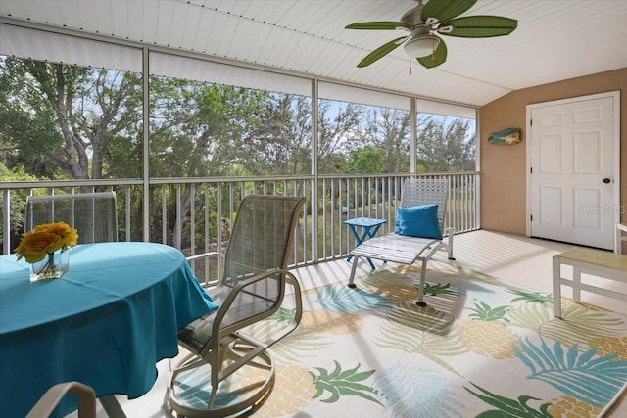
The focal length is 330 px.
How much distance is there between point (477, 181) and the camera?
21.4 feet

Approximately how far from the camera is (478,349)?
7.29 ft

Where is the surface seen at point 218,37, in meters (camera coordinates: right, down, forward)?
(-0.88, -1.60, 3.12)

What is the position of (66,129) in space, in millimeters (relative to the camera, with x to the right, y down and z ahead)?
(-2951, -947, 3996)

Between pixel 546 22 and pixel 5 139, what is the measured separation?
5.63 m

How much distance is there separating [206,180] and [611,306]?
3.87 metres

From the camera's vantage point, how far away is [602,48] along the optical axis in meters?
3.96

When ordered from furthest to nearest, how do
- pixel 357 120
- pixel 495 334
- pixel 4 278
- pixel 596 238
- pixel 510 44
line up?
1. pixel 357 120
2. pixel 596 238
3. pixel 510 44
4. pixel 495 334
5. pixel 4 278

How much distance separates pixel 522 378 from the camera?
1908 millimetres

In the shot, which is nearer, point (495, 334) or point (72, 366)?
point (72, 366)

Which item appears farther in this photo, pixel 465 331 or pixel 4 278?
pixel 465 331

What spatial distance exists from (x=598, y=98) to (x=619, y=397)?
476cm

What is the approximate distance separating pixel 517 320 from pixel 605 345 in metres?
0.53

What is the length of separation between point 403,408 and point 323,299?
150 cm

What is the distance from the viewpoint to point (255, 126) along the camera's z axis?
18.5 ft

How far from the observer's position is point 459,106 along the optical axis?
19.9ft

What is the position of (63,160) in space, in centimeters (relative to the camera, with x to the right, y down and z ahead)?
(-302, -59, 404)

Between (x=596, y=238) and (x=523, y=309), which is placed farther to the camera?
(x=596, y=238)

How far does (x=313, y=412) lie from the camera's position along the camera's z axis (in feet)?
5.46

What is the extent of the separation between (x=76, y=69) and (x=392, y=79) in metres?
4.02

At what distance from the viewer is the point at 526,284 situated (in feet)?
11.4

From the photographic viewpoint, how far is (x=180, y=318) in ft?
4.75

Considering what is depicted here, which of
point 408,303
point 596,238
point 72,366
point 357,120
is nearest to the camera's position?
point 72,366
